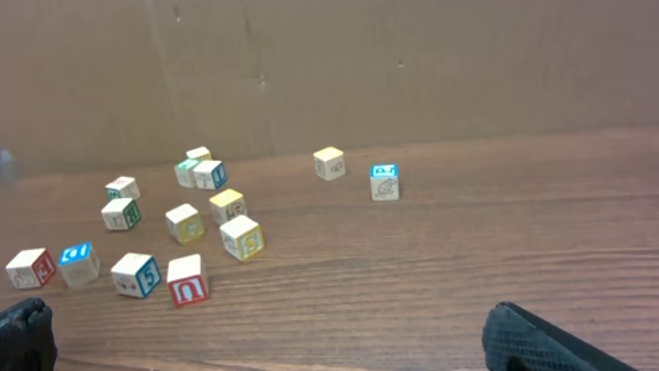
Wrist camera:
Operator: If we only count the gripper's forward direction, how far is the blue-faced cube at x=384, y=172 from the fingertips?
1: 232 millimeters 2: 362 millimeters
Robot: 2
Operator: By how much, and which way, is the blue-faced cube at x=384, y=172 off to the side of the gripper?
1: left: 115 millimeters 2: right: 115 millimeters
Robot: 2
